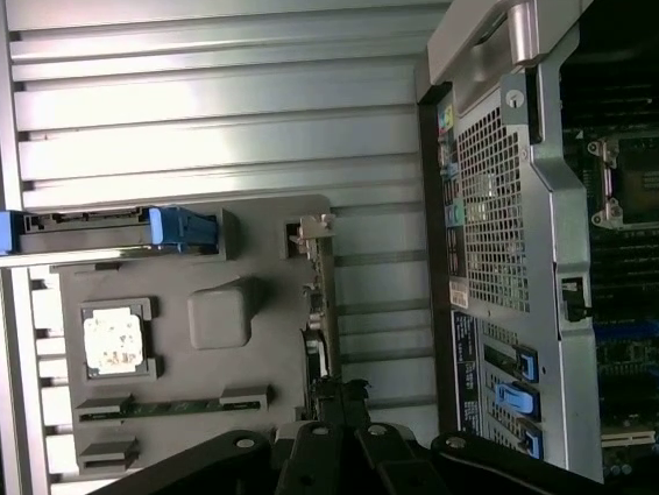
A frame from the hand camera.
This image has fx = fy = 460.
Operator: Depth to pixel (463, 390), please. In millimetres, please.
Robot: about 358 millimetres
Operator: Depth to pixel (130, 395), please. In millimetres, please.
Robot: about 350 millimetres
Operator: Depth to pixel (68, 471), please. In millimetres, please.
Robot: about 360 millimetres
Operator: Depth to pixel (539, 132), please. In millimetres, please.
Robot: about 225 millimetres
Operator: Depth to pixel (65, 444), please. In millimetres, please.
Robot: about 360 millimetres
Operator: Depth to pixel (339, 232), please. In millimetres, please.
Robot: about 370 millimetres
